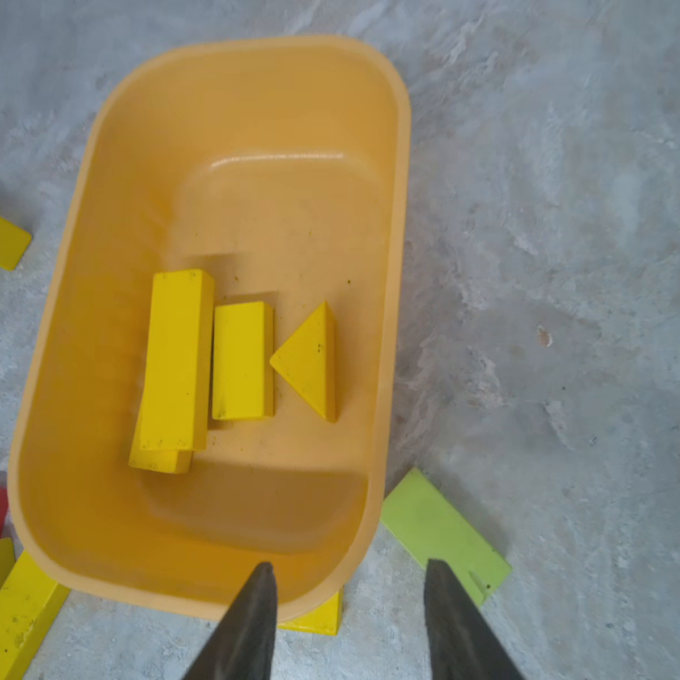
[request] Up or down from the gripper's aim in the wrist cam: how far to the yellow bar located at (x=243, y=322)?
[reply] up: 1.0 centimetres
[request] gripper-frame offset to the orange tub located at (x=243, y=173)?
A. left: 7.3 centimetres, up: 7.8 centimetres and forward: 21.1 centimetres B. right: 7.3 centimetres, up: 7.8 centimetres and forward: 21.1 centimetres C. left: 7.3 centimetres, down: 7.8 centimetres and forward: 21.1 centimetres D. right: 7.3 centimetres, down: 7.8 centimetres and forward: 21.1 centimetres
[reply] A.
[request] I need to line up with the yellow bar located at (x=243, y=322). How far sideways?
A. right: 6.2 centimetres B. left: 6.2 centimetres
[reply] B.
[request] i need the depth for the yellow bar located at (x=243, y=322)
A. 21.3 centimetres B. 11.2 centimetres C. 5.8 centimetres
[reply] A.
